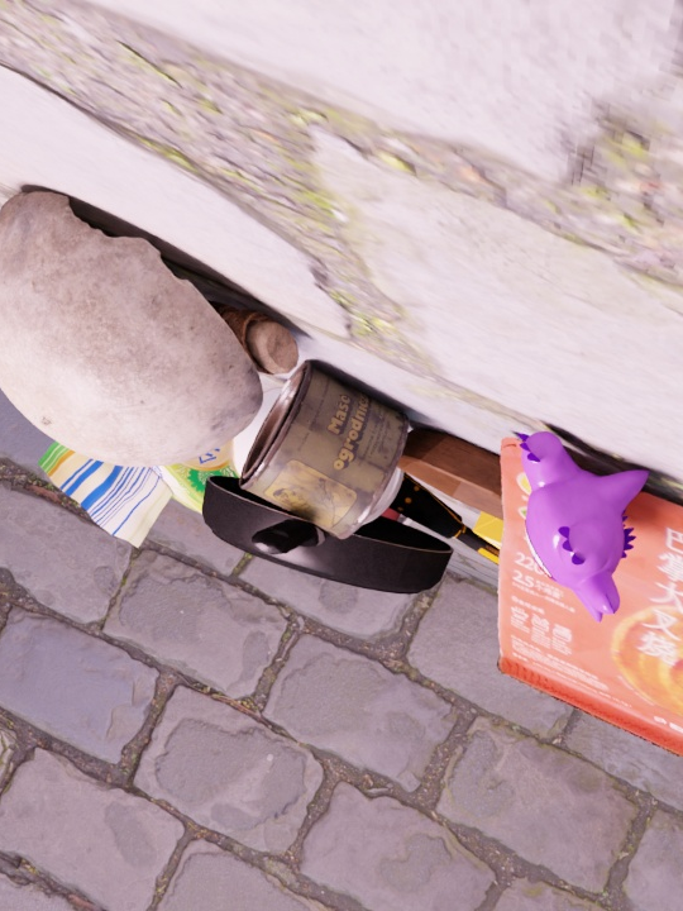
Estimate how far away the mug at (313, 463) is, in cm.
84.2
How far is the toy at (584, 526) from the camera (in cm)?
58.0
